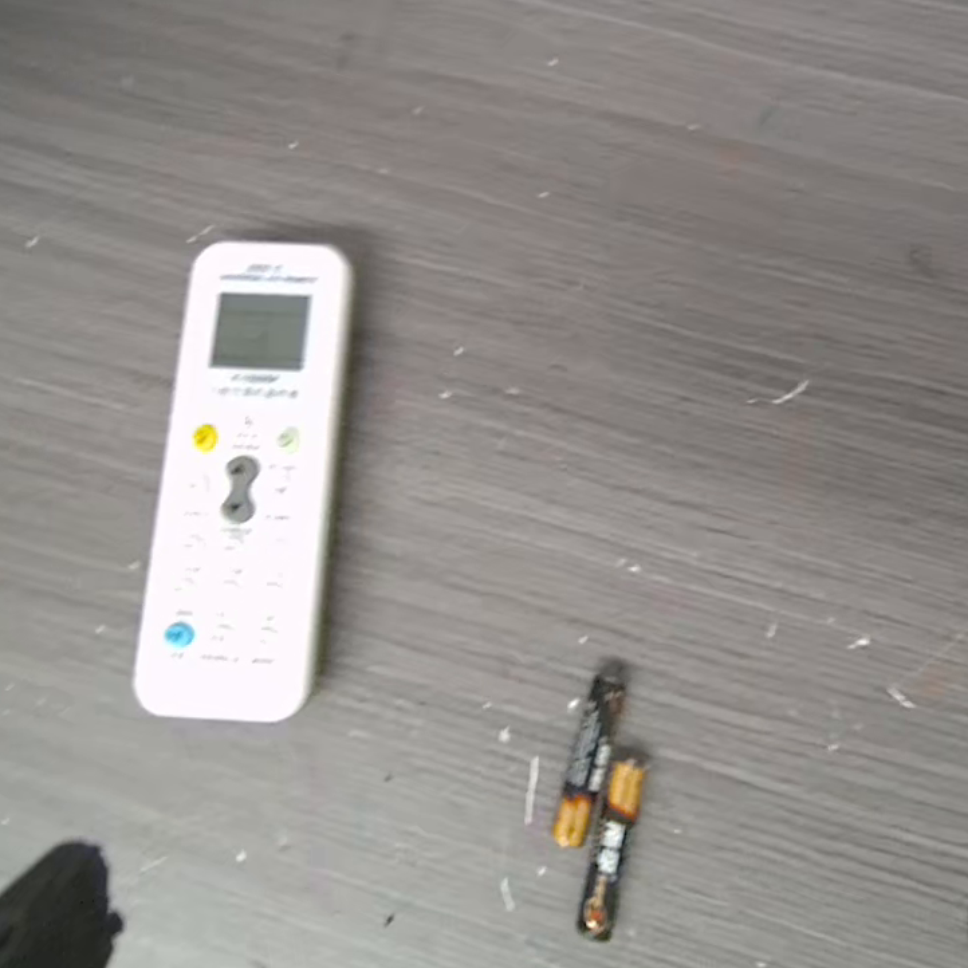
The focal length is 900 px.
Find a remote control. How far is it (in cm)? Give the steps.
Position in the image: (229, 634)
Endpoints: (164, 470), (333, 491)
Size in the image = sqrt((333 - 164)^2 + (491 - 470)^2) = 170 px
True size: about 5.1 cm
Distance = focal length * true size / size in the image = 900 * 5.1 / 170 = 27.0 cm
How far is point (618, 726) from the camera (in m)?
0.27
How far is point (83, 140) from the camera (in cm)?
31.8
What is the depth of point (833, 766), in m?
0.26
